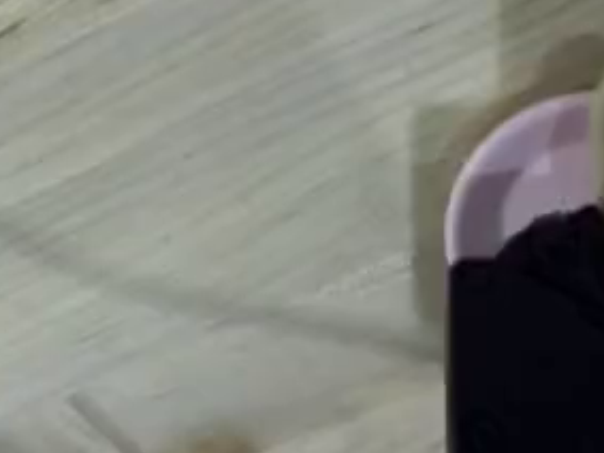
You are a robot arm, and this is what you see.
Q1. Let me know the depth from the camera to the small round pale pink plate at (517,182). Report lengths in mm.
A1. about 209 mm

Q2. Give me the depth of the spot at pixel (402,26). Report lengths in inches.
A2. about 7.9 in

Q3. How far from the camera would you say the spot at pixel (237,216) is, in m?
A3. about 0.228 m

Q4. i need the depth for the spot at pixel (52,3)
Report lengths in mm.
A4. about 207 mm

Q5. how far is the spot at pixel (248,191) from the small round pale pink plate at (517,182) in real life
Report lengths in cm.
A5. about 7.5 cm

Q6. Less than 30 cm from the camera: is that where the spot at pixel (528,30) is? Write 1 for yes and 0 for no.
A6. 1

